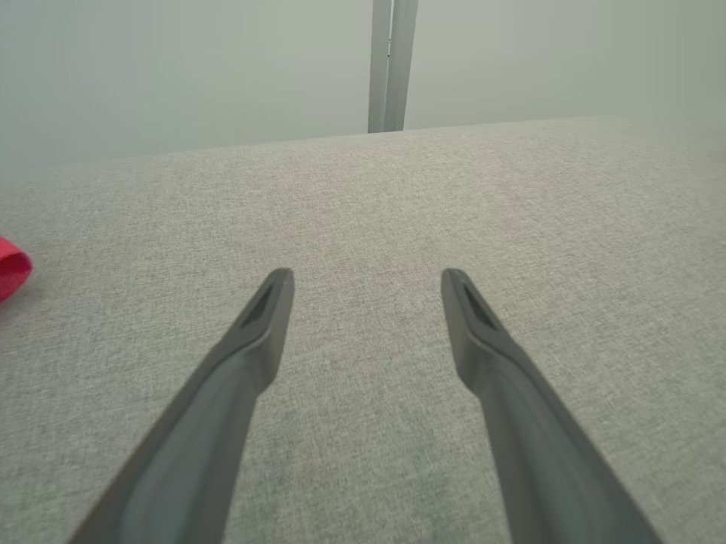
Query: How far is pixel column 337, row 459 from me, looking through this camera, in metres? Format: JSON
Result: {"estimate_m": 0.128}
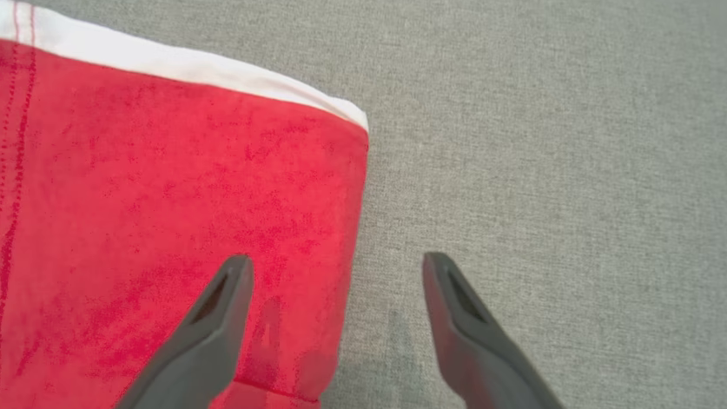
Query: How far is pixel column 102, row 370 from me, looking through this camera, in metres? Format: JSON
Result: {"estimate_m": 0.129}
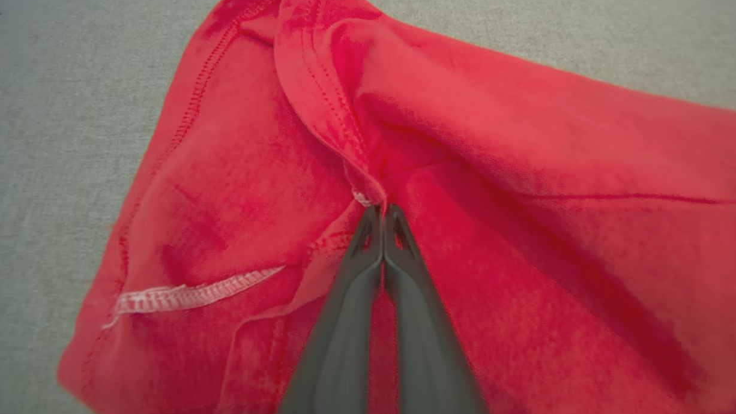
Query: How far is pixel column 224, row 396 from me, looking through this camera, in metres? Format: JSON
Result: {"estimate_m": 0.095}
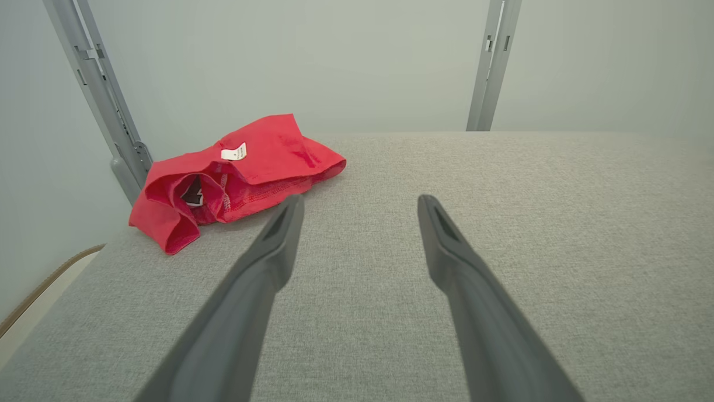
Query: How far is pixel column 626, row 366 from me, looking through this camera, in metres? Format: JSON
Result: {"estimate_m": 0.195}
